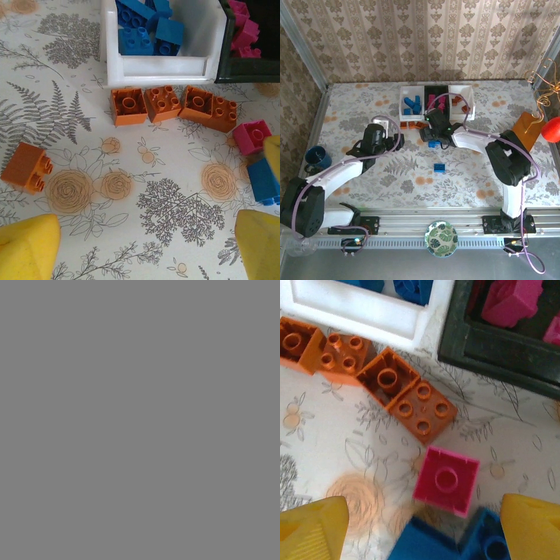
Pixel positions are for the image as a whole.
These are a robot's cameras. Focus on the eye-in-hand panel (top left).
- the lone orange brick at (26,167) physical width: 3.1 centimeters
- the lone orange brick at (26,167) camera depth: 16.8 centimeters
